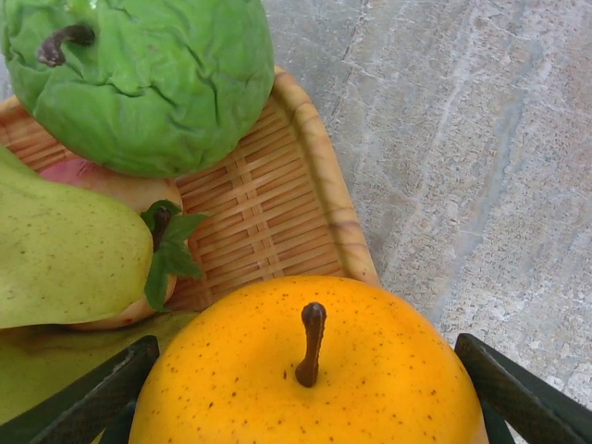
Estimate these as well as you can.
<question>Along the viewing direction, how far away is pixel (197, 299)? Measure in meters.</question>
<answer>~0.145 meters</answer>
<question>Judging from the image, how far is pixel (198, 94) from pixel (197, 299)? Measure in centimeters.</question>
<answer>~8.7 centimeters</answer>
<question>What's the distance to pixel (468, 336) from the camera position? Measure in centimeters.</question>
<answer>~8.9 centimeters</answer>
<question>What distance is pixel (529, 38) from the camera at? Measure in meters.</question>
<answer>~0.146 meters</answer>
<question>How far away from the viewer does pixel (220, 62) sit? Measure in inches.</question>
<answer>~3.3 inches</answer>
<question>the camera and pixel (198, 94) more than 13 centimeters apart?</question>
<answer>no</answer>
